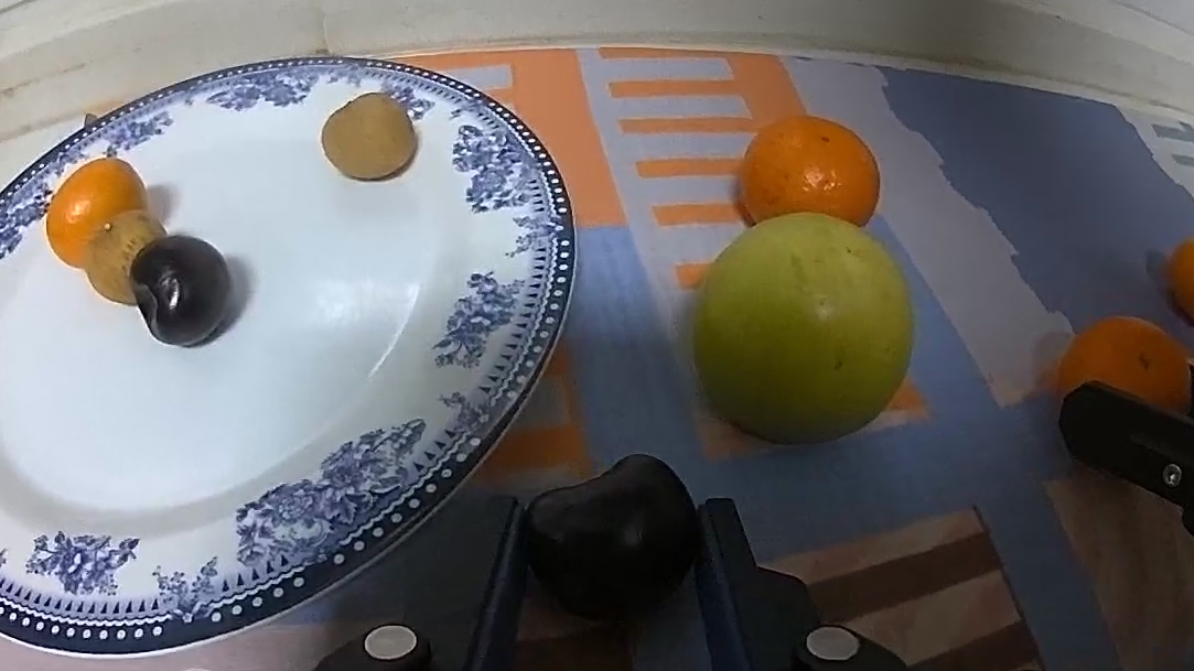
in the image, relative to the green fruit at (803,327), is the blue-rimmed plate at (508,281) left or right?
Answer: left
The dark plum narrower than 2.6 in?
Answer: yes
Camera-relative depth: does the dark plum move closer or farther to get to the blue-rimmed plate at (508,281)?
Answer: farther
